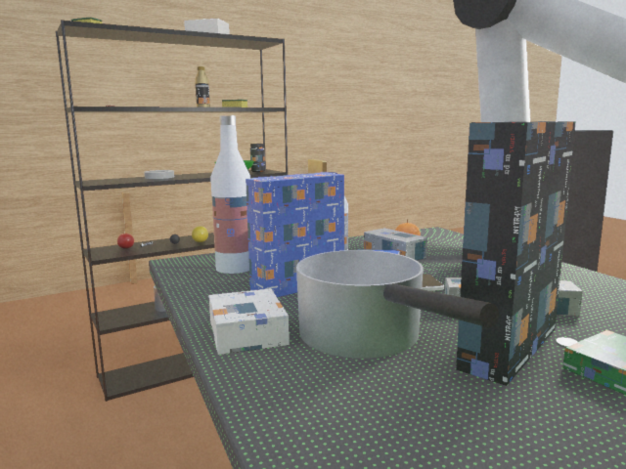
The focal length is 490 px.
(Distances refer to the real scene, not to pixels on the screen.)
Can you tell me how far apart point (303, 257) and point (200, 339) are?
0.804ft

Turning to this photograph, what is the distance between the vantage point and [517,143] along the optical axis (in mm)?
489

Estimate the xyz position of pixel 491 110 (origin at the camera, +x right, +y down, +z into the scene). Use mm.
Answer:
(313, -217, 867)

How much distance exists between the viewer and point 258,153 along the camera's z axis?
2.097m

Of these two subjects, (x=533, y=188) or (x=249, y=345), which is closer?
(x=533, y=188)

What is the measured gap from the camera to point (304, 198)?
32.49 inches

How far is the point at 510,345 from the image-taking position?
53.1cm

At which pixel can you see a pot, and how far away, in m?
(372, 307), 0.595 m

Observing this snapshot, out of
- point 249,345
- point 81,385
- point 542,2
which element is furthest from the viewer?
point 81,385

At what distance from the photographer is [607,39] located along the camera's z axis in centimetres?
75.1

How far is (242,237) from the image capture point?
0.959 m

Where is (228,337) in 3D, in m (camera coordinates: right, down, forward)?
(-0.107, 0.130, 0.623)

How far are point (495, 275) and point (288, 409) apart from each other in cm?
25.9

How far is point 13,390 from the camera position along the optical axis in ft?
6.408

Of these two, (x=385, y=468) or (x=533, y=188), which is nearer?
(x=385, y=468)

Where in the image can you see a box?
(247, 320)

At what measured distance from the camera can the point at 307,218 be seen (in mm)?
835

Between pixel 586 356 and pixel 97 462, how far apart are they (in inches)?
58.62

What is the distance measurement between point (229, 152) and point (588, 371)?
26.72 inches
